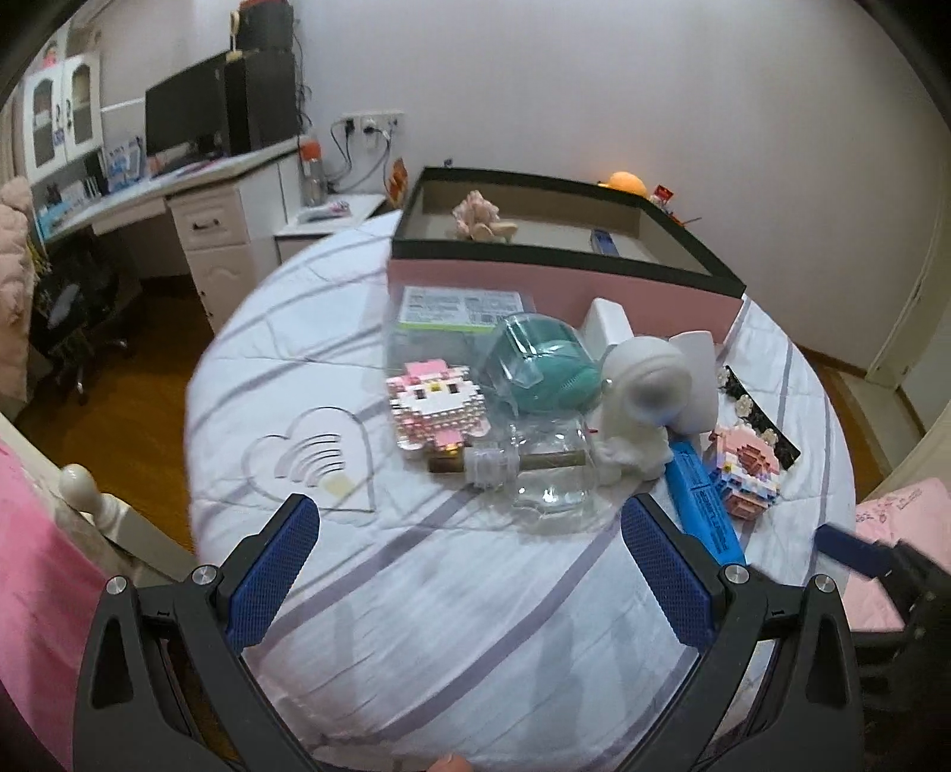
Do you know how wide the figurine seen at (437, 408) is?

43 millimetres

